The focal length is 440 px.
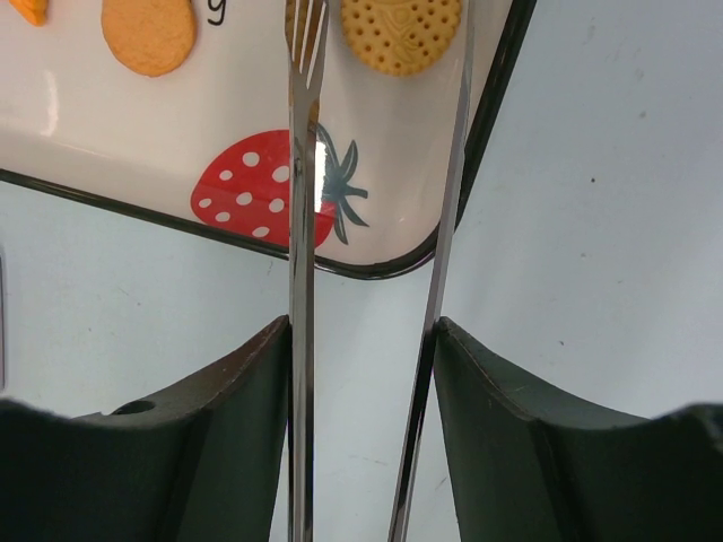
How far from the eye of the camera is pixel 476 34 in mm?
182

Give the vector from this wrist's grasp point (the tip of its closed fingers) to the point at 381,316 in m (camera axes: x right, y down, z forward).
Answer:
(0.009, 0.006, 0.092)

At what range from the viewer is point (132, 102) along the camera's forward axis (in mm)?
208

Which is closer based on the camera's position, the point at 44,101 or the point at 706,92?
the point at 706,92

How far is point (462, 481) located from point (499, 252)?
0.463ft

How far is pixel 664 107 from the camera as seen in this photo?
190mm

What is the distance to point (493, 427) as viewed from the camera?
0.252 ft

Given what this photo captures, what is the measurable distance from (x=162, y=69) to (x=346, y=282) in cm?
13.3

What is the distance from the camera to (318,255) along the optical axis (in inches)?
8.53

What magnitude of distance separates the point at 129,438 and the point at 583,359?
242 millimetres

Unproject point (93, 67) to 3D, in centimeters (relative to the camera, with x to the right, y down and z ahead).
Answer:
(-12.8, -9.7, 20.4)

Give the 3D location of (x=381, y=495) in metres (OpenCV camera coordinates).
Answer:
(0.010, 0.146, 0.290)

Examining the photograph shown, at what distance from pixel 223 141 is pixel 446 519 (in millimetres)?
273

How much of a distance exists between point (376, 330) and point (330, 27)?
0.491ft

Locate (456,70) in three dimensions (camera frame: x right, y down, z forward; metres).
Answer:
(0.039, -0.087, 0.189)

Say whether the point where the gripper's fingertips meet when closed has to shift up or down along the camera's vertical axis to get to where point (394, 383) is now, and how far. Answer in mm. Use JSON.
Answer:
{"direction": "down", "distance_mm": 47}

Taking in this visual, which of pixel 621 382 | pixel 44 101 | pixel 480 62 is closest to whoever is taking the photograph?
pixel 480 62

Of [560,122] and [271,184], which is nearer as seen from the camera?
[560,122]

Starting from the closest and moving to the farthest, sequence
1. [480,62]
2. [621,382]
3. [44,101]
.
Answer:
1. [480,62]
2. [44,101]
3. [621,382]

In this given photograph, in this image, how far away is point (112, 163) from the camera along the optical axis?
0.220 meters

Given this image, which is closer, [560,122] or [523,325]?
[560,122]

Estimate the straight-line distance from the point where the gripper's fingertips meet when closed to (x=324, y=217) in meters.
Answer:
0.084

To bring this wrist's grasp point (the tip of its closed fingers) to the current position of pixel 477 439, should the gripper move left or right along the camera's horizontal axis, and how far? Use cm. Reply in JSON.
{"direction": "right", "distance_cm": 2.3}

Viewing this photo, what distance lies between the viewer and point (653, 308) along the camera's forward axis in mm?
224

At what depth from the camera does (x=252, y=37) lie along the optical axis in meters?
0.193

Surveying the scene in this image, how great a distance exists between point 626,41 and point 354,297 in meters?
0.169

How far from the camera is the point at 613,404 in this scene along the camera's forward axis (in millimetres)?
247
